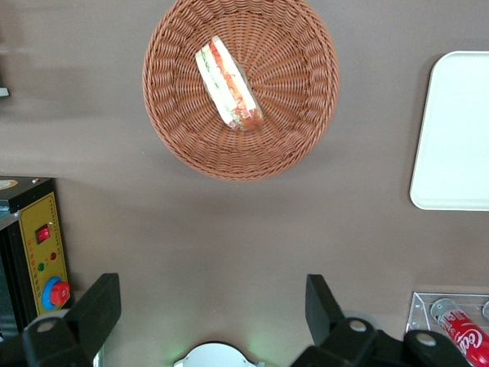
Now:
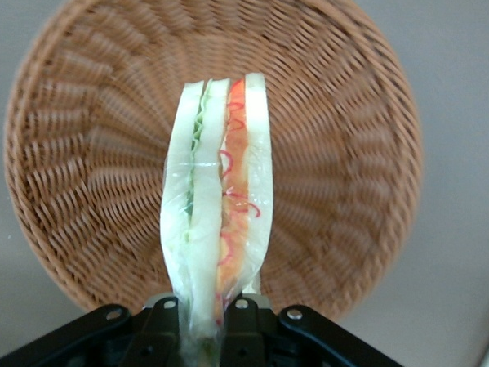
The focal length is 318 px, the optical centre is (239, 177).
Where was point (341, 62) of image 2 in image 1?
[287, 14]
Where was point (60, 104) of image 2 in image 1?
[161, 70]
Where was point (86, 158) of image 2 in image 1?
[175, 97]
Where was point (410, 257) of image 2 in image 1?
[355, 110]
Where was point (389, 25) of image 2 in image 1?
out of view
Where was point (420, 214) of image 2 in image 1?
[354, 84]
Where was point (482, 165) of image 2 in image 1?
[379, 48]
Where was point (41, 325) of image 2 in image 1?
[167, 200]
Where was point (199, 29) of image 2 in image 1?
[216, 17]
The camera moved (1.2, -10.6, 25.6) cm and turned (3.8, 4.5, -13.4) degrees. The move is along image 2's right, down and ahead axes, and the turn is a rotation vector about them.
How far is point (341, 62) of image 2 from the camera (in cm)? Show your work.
In image 1: (287, 14)
Lens distortion: small
Without the rotation = (287, 14) rotated by (-3.8, -4.5, 13.4) degrees = (293, 53)
Disparity in x = 293 - 341 = -48 px
Pixels from centre = 293 - 239 = 54 px
Depth = (focal length · move right - pixels from centre · move ahead) / disparity = (318 · 1.2 - 54 · 25.6) / (-48) = (381.6 - 1382.4) / (-48) = -1000.8 / (-48) = 20.8 cm
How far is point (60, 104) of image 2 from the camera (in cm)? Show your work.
In image 1: (161, 70)
Lens distortion: small
Without the rotation = (161, 70) rotated by (-3.8, -4.5, 13.4) degrees = (161, 73)
Disparity in x = 161 - 60 = 101 px
Pixels from centre = 161 - 239 = -78 px
Depth = (focal length · move right - pixels from centre · move ahead) / disparity = (318 · 1.2 - (-78) · 25.6) / 101 = (381.6 - (-1996.8)) / 101 = 2378.4 / 101 = 23.5 cm
